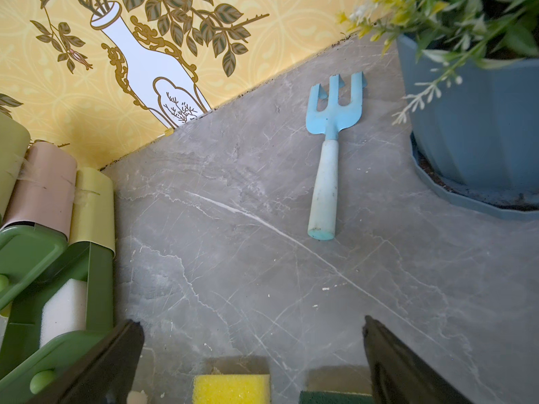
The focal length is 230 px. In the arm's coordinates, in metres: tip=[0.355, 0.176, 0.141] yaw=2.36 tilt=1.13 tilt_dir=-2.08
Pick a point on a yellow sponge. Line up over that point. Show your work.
Yellow sponge: pixel (239, 389)
Where the gripper would land: (327, 351)
Offset right in the picture ≈ -0.074 m
Offset up in the picture ≈ -0.027 m
Picture right, in the arm's axes = (cos(yaw), sin(yaw)) = (cos(2.36), sin(2.36)) = (-0.710, 0.704)
Picture up, in the arm's axes = (-sin(yaw), cos(yaw)) = (-0.704, -0.710)
Move = offset right × picture right + offset up × picture up = -0.074 × (-0.710, 0.704) + (-0.027) × (-0.704, -0.710) = (0.072, -0.033) m
New position = tip + move = (0.355, 0.176) + (0.072, -0.033) = (0.427, 0.143) m
Length of the move = √(0.072² + (-0.033)²) = 0.079 m
Lined up already (within 0.02 m)? 0.079 ≥ 0.02, so no
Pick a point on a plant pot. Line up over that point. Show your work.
Plant pot: pixel (489, 133)
Where the gripper would land: (327, 351)
Offset right in the picture ≈ 0.130 m
Offset up in the picture ≈ 0.094 m
Picture right, in the arm's axes = (cos(yaw), sin(yaw)) = (cos(2.36), sin(2.36)) = (-0.710, 0.704)
Picture up, in the arm's axes = (-sin(yaw), cos(yaw)) = (-0.704, -0.710)
Move = offset right × picture right + offset up × picture up = 0.130 × (-0.710, 0.704) + 0.094 × (-0.704, -0.710) = (-0.158, 0.025) m
New position = tip + move = (0.355, 0.176) + (-0.158, 0.025) = (0.197, 0.201) m
Length of the move = √((-0.158)² + 0.025²) = 0.160 m
Lined up already (within 0.02 m)? 0.160 ≥ 0.02, so no
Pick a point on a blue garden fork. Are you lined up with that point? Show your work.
Blue garden fork: pixel (325, 121)
Where the gripper would land: (327, 351)
Offset right in the picture ≈ 0.046 m
Offset up in the picture ≈ 0.212 m
Picture right, in the arm's axes = (cos(yaw), sin(yaw)) = (cos(2.36), sin(2.36)) = (-0.710, 0.704)
Picture up, in the arm's axes = (-sin(yaw), cos(yaw)) = (-0.704, -0.710)
Move = offset right × picture right + offset up × picture up = 0.046 × (-0.710, 0.704) + 0.212 × (-0.704, -0.710) = (-0.182, -0.118) m
New position = tip + move = (0.355, 0.176) + (-0.182, -0.118) = (0.173, 0.058) m
Length of the move = √((-0.182)² + (-0.118)²) = 0.217 m
Lined up (within 0.02 m)? 0.217 ≥ 0.02, so no
